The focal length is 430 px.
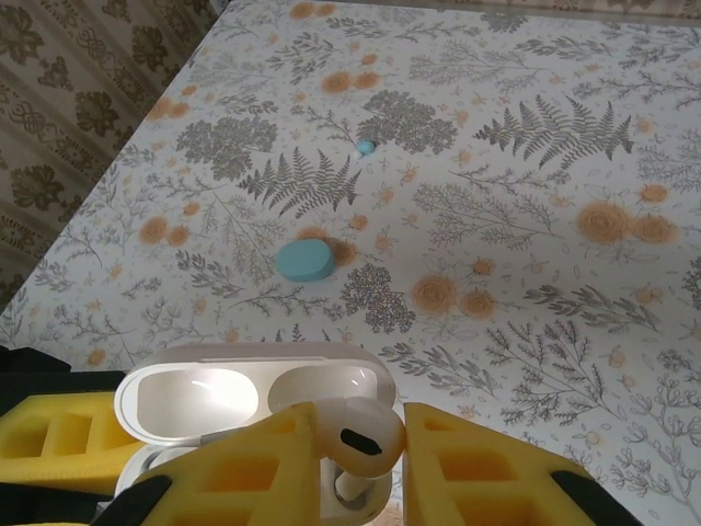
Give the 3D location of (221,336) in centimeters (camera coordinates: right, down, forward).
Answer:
(-13.9, 7.8, 45.0)

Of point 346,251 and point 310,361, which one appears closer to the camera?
point 310,361

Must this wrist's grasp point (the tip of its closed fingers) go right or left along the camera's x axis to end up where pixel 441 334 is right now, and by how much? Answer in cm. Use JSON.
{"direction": "right", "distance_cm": 8.0}

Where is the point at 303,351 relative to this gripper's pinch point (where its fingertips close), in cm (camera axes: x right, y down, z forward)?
(-1.2, -1.6, 0.2)

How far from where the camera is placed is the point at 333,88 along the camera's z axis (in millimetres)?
566

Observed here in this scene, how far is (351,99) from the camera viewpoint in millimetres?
551

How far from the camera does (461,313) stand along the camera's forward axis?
399mm

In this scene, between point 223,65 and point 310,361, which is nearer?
point 310,361

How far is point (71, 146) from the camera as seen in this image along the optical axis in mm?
630

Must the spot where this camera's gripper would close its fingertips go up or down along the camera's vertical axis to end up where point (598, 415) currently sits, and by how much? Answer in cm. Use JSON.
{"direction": "down", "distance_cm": 8.6}

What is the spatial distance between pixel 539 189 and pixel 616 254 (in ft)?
0.315

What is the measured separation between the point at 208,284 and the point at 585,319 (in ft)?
1.259

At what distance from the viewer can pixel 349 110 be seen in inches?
21.35

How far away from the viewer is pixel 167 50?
2.362ft

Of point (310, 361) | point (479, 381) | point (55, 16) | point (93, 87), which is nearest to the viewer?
point (310, 361)

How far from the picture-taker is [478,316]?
39.5cm

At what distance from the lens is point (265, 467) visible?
0.072 meters

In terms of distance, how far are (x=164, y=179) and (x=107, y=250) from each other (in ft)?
0.386

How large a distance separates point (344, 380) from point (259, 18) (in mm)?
731

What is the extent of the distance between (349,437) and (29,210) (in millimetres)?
707

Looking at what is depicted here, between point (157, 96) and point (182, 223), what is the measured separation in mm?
331

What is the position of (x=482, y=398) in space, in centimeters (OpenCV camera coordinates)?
(11.0, 11.6, 36.4)

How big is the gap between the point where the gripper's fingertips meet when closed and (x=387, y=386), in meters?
0.011

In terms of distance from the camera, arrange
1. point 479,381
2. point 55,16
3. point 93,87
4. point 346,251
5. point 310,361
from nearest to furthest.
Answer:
point 310,361 < point 479,381 < point 346,251 < point 55,16 < point 93,87

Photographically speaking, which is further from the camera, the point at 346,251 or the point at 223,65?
the point at 223,65

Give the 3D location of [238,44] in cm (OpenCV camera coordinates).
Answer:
(-18.0, -34.0, 66.1)

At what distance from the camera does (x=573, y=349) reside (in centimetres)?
36.2
